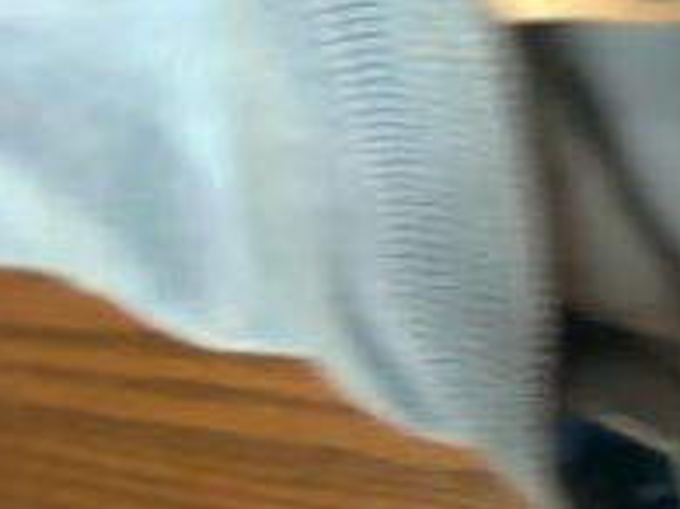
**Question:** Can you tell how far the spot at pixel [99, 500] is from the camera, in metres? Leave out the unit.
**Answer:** 0.259

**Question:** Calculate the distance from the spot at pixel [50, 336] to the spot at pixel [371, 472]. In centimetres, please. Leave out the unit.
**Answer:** 6.7

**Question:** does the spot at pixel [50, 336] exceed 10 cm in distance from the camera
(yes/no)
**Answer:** Yes

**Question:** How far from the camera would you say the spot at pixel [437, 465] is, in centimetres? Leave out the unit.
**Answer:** 20.0

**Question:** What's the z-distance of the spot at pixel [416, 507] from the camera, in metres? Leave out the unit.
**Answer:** 0.209

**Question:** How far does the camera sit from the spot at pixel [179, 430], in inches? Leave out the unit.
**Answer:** 9.0

